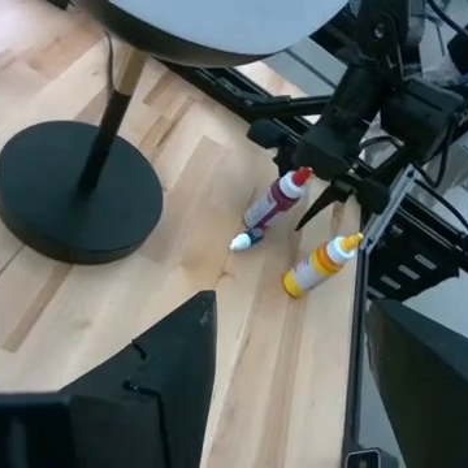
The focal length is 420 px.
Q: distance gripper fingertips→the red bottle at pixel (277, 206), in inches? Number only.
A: 14.8
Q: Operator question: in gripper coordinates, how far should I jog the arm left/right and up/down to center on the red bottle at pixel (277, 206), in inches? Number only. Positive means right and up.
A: (0.4, -2.9)
